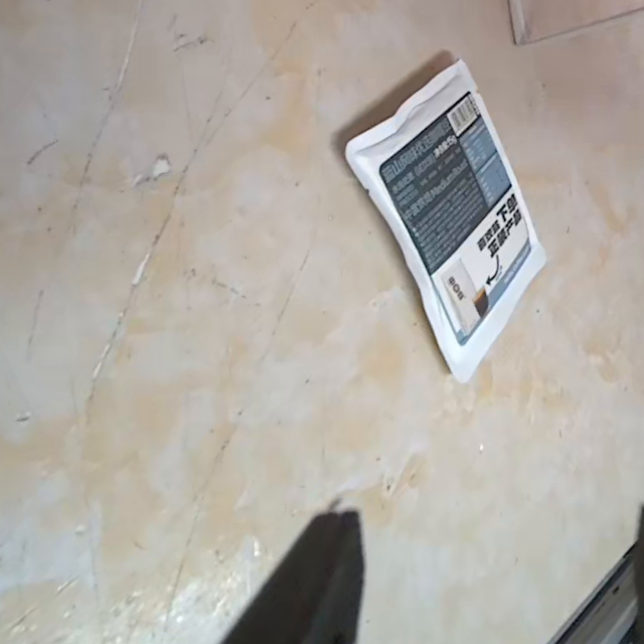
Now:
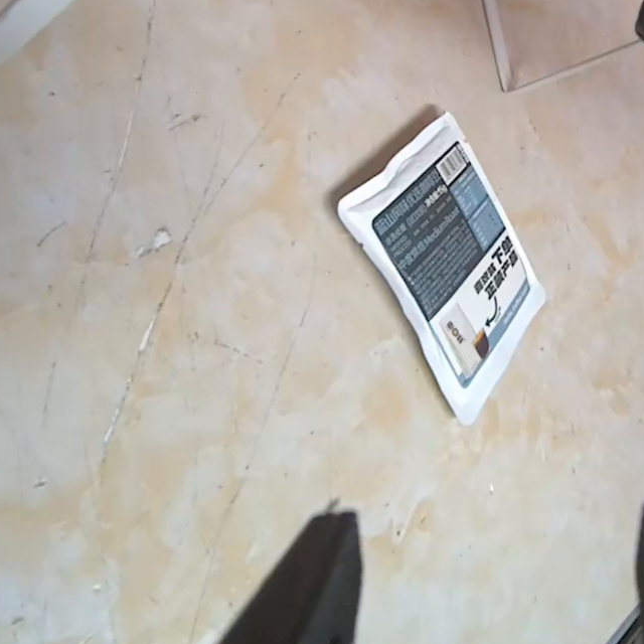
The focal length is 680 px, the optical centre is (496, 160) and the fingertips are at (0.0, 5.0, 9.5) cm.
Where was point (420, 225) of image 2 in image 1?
[427, 176]
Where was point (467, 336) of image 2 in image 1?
[467, 293]
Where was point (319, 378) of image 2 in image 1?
[317, 325]
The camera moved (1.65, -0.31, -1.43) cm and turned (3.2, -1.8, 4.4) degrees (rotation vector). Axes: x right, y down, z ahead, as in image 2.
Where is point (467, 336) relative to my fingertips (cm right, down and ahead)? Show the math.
Match in image 1: (467, 293)
Lens distortion: small
Without the rotation = (467, 293) rotated by (-3.2, 1.8, -4.4) degrees = (500, 334)
Shift in x = 500 - 467 = 33 px
Pixels from centre = 500 - 496 = 4 px
Depth = (focal length * move right - pixels from centre * move ahead) / shift = (680 * 1.65 - 4 * (-1.43)) / 33 = (1122 - (-5.72)) / 33 = 1127.72 / 33 = 34.2 cm
Right of the camera ≈ -1.5 cm
Down from the camera ≈ 8.3 cm
Offset = (right, down, depth) - fingertips = (-1.5, 8.3, 34.2) - (0.0, 5.0, 9.5) = (-1.5, 3.3, 24.7) cm
Would the fingertips close on that exact spot? no
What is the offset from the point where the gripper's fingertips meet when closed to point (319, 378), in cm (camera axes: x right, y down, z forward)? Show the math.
Match in image 1: (317, 325)
Lens distortion: small
Without the rotation = (317, 325) rotated by (-3.2, 1.8, -4.4) degrees = (352, 377)
Shift in x = 352 - 319 = 33 px
Pixels from centre = 352 - 496 = -144 px
Depth = (focal length * move right - pixels from centre * move ahead) / shift = (680 * 1.65 - (-144) * (-1.43)) / 33 = (1122 - 205.92) / 33 = 916.08 / 33 = 27.8 cm
Right of the camera ≈ -7.2 cm
Down from the camera ≈ 8.3 cm
Offset = (right, down, depth) - fingertips = (-7.2, 8.3, 27.8) - (0.0, 5.0, 9.5) = (-7.2, 3.3, 18.3) cm
Would the fingertips close on that exact spot? no
